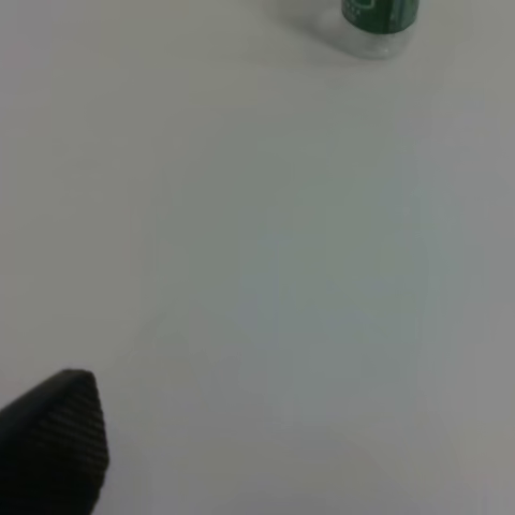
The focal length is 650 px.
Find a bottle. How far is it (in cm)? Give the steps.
Pixel: (377, 32)
Endpoints: (343, 29), (412, 29)
Size in the image = 412 - 343 = 69 px
True size ≈ 4.7 cm
Distance = focal length · true size / size in the image = 650 · 4.7 / 69 = 44.3 cm
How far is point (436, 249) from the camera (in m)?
0.366
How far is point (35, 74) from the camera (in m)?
0.438
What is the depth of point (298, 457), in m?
0.295
